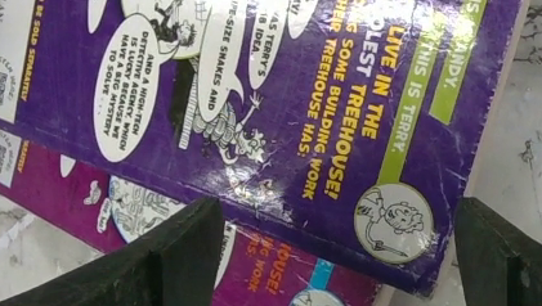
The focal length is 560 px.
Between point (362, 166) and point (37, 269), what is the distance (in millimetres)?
221

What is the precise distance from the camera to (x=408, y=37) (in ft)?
0.490

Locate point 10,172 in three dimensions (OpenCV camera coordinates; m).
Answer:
(-0.109, 0.008, 0.257)

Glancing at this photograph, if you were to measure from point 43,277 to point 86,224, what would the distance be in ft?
0.301

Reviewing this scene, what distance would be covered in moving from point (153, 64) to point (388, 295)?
11.0 cm

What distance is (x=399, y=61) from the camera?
0.495 feet

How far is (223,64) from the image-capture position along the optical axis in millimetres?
179

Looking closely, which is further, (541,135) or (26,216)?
(26,216)

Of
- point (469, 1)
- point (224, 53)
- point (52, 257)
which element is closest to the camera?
point (469, 1)

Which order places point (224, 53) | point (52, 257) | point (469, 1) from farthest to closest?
point (52, 257)
point (224, 53)
point (469, 1)

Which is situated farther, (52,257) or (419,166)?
(52,257)

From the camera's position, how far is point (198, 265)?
13.1cm

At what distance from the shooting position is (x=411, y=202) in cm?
15.2

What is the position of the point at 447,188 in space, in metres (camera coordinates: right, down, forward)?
(0.048, 0.010, 0.147)

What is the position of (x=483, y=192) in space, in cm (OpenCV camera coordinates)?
(8.4, 1.6, 21.1)

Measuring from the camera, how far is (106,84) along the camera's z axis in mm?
203

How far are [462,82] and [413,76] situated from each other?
14mm

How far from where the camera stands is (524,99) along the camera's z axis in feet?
0.671

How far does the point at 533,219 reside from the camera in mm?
202

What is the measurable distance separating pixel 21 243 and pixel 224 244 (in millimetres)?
159

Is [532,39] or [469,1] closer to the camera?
[469,1]

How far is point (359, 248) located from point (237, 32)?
0.076 meters

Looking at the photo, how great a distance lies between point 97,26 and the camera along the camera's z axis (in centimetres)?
20.3
